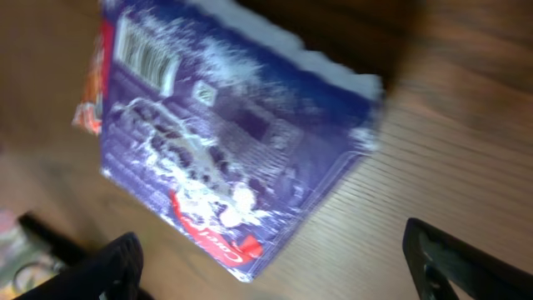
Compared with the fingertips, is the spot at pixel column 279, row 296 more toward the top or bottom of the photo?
bottom
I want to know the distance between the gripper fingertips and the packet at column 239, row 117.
1.9 in
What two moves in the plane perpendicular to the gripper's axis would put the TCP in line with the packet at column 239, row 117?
left: 0.4 in; up: 1.6 in
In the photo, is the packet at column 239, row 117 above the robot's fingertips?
yes
